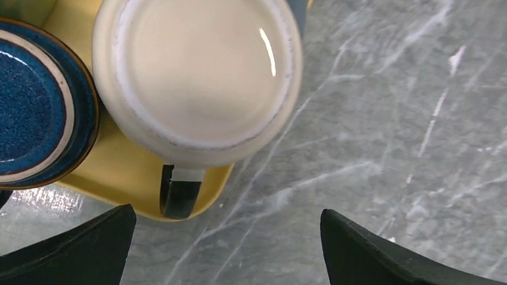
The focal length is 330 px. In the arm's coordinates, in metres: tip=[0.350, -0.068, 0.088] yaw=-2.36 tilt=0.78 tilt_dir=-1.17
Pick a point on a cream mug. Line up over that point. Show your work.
Cream mug: pixel (198, 61)
Where the gripper would land: (190, 183)
Gap right in the picture ≈ -0.015 m, ignoring height (the point only appears right of the landing spot because of the viewpoint)
Gap up in the picture ≈ 0.064 m
Picture right, in the arm's axes = (cos(yaw), sin(yaw)) = (cos(-2.36), sin(-2.36)) = (-0.710, -0.704)
Picture up, in the arm's axes = (-sin(yaw), cos(yaw)) = (0.704, -0.710)
Move = gap right · picture right + gap up · picture up = -0.015 · (-0.710, -0.704) + 0.064 · (0.704, -0.710) = (0.056, -0.035) m
Target = tip + move = (0.350, -0.068) + (0.056, -0.035) = (0.406, -0.103) m
Distance to move = √(0.056² + (-0.035)²) = 0.066 m
Lined up already (within 0.02 m)? 0.066 ≥ 0.02, so no
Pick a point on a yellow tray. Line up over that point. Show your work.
Yellow tray: pixel (119, 173)
Where the gripper would land: (190, 183)
Gap right in the picture ≈ -0.045 m
Gap up in the picture ≈ 0.010 m
Picture right, in the arm's axes = (cos(yaw), sin(yaw)) = (cos(-2.36), sin(-2.36)) = (-0.710, -0.704)
Picture up, in the arm's axes = (-sin(yaw), cos(yaw)) = (0.704, -0.710)
Move = gap right · picture right + gap up · picture up = -0.045 · (-0.710, -0.704) + 0.010 · (0.704, -0.710) = (0.039, 0.025) m
Target = tip + move = (0.350, -0.068) + (0.039, 0.025) = (0.389, -0.043) m
Distance to move = √(0.039² + 0.025²) = 0.046 m
Lined up already (within 0.02 m)? 0.046 ≥ 0.02, so no
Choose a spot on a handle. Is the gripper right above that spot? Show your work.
Handle: pixel (181, 181)
Where the gripper would land: (190, 183)
Gap right in the picture ≈ -0.020 m
Gap up in the picture ≈ 0.017 m
Picture right, in the arm's axes = (cos(yaw), sin(yaw)) = (cos(-2.36), sin(-2.36)) = (-0.710, -0.704)
Picture up, in the arm's axes = (-sin(yaw), cos(yaw)) = (0.704, -0.710)
Move = gap right · picture right + gap up · picture up = -0.020 · (-0.710, -0.704) + 0.017 · (0.704, -0.710) = (0.026, 0.002) m
Target = tip + move = (0.350, -0.068) + (0.026, 0.002) = (0.376, -0.066) m
Distance to move = √(0.026² + 0.002²) = 0.026 m
Lined up (within 0.02 m)? 0.026 ≥ 0.02, so no
